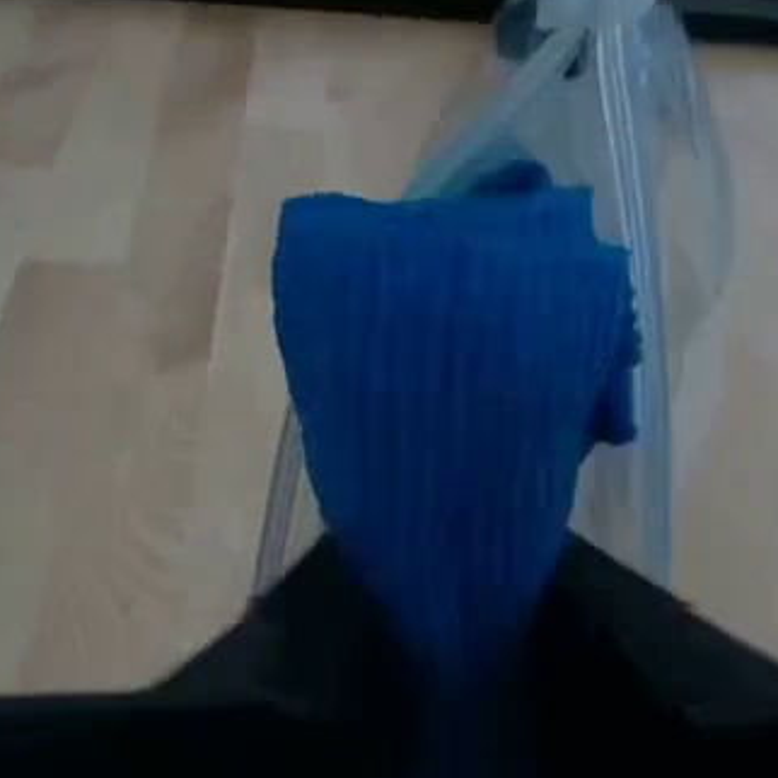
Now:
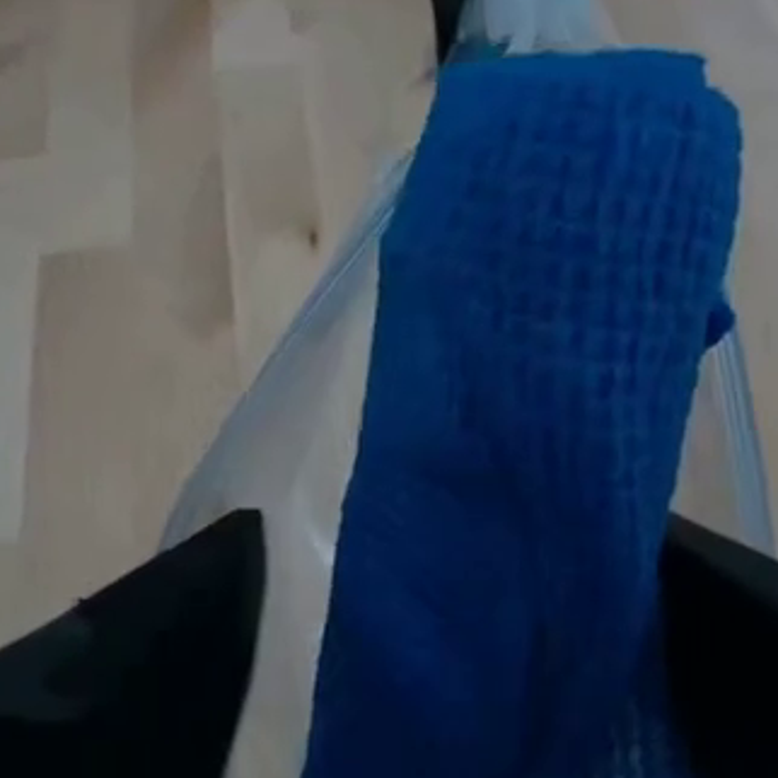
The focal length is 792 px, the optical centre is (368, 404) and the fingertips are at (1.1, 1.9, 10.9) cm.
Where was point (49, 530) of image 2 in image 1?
out of view
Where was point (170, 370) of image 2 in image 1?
[128, 399]
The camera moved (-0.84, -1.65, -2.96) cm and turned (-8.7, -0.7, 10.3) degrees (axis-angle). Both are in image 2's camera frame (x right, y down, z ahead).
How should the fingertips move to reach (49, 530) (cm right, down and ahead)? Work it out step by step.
Same point in image 1: out of view, so can't triangulate
Depth by eye ≈ 29.2 cm
Right of the camera = (x − centre x) × depth / focal length = (49 − 368) × 29.2 / 792 = -11.8 cm
Down from the camera = (y − centre y) × depth / focal length = (530 − 404) × 29.2 / 792 = 4.6 cm
From the fingertips = (right, down, depth) − fingertips = (-11.8, 4.6, 29.2) − (1.1, 1.9, 10.9) = (-12.9, 2.7, 18.3) cm
Between the fingers? no
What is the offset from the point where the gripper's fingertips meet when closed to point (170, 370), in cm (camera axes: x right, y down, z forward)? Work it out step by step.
Same point in image 1: (128, 399)
Lens distortion: small
Without the rotation = (128, 399) rotated by (8.7, 0.7, -10.3) degrees = (129, 321)
Shift in y = 321 − 370 = -49 px
Pixels from centre = 321 − 404 = -83 px
Depth = (focal length × move down − pixels from centre × move ahead) / shift = (792 × (-1.65) − (-83) × (-2.96)) / (-49) = (-1306.8 − 245.68) / (-49) = -1552.48 / (-49) = 31.7 cm
Right of the camera = (x − centre x) × depth / focal length = (170 − 368) × 31.7 / 792 = -7.9 cm
Down from the camera = (y − centre y) × depth / focal length = (370 − 404) × 31.7 / 792 = -1.4 cm
From the fingertips = (right, down, depth) − fingertips = (-7.9, -1.4, 31.7) − (1.1, 1.9, 10.9) = (-9.0, -3.3, 20.8) cm
Between the fingers? no
